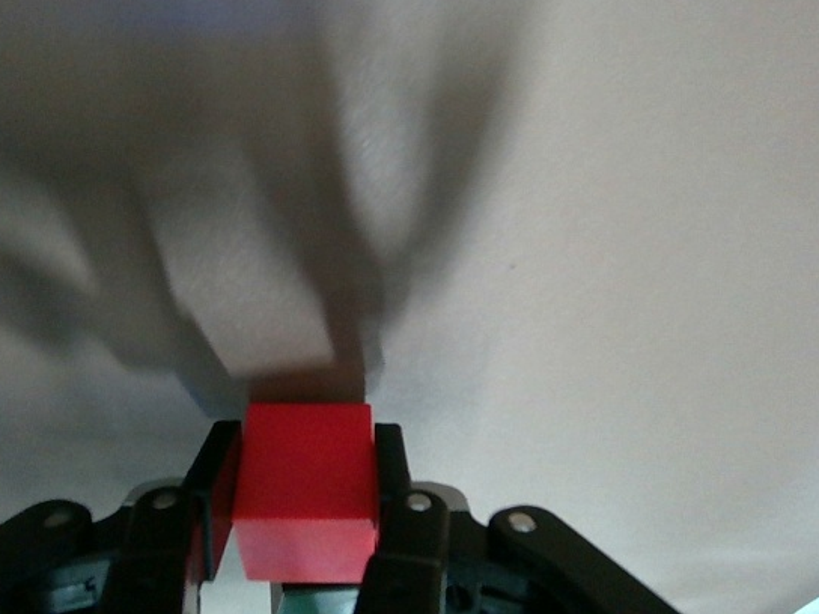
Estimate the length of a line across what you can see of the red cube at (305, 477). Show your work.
True size ≈ 4.5 cm
Opposite edges: (305, 404), (305, 581)
Size in the image = 581 - 404 = 177 px
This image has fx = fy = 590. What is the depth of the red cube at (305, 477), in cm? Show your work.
Distance = focal length * true size / size in the image = 590 * 4.5 / 177 = 15.0 cm
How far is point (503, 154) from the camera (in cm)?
12.0
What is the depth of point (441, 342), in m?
0.159
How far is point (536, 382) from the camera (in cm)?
17.8
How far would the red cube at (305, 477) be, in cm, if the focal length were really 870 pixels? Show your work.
Distance = focal length * true size / size in the image = 870 * 4.5 / 177 = 22.1 cm
